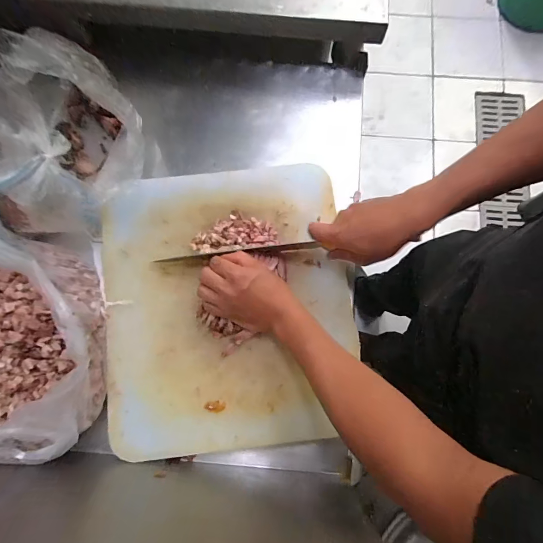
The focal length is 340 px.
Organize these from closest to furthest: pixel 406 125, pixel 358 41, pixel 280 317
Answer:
pixel 280 317 < pixel 358 41 < pixel 406 125

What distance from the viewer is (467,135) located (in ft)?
4.540

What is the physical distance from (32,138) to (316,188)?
38.2 cm

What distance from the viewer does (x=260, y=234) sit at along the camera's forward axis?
496mm

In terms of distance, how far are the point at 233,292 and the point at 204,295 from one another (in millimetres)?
47

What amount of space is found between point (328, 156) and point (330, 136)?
1.26 inches

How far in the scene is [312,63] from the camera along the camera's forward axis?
23.45 inches

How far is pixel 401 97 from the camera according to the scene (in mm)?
1438

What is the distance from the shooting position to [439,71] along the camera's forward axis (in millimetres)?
1475

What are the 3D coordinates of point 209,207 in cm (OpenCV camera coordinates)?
(-9.0, -9.5, 50.9)

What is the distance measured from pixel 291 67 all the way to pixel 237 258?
360mm

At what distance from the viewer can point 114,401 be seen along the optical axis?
0.451 metres

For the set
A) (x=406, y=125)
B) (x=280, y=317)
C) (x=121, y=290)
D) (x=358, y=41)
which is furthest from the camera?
(x=406, y=125)

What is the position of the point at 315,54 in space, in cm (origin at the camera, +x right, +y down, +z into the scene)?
(7.5, -36.3, 58.3)

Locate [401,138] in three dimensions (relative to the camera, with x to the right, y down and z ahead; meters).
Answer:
(0.544, -0.549, 1.419)

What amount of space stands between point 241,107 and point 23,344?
0.462m

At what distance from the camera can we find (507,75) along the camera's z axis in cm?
153.4

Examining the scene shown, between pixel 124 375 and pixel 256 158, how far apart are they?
1.308 feet

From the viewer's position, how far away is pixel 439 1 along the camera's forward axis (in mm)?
1507

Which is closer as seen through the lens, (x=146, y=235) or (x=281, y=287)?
(x=281, y=287)

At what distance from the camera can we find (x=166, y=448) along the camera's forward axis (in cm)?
43.3

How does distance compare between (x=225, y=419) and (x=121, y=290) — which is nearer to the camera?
(x=225, y=419)

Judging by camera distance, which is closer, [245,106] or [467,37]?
[245,106]
